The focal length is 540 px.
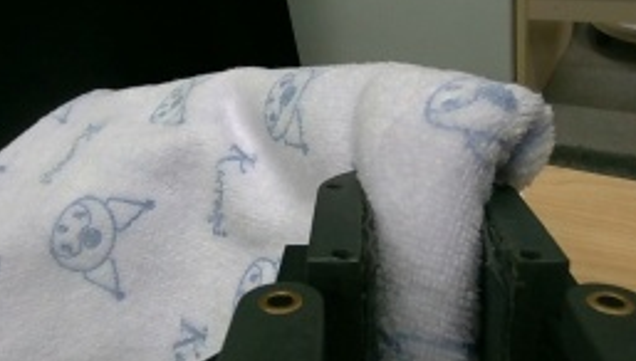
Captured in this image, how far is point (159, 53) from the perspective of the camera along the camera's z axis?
124.2 centimetres

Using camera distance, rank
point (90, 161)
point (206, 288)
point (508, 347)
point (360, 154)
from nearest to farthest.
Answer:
point (508, 347), point (360, 154), point (206, 288), point (90, 161)

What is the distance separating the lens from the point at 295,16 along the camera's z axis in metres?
1.665

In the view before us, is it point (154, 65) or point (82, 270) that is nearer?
point (82, 270)

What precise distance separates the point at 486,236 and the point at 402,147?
0.021m

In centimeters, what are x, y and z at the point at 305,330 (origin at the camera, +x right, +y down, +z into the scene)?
(-0.1, 1.8, 6.6)

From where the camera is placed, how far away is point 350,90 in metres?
0.121

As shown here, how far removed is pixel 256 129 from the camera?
0.141 meters

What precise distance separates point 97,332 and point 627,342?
11.7cm

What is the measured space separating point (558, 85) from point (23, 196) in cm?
171.6

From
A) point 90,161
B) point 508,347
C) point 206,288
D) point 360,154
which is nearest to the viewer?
point 508,347

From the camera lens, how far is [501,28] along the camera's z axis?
1.359 meters

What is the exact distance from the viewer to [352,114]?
0.117m

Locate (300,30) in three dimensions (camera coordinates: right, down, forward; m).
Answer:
(-0.050, -0.468, 1.692)

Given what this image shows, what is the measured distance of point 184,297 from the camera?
13.5 cm

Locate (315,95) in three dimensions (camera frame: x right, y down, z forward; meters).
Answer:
(0.000, -0.020, 0.128)

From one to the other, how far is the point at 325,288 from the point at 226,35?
1363mm

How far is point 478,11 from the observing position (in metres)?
1.358

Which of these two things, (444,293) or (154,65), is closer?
(444,293)

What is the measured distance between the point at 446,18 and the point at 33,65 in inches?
38.24

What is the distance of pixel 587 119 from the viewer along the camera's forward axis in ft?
4.795

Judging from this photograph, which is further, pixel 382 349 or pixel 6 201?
pixel 6 201

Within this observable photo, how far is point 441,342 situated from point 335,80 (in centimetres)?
6.7
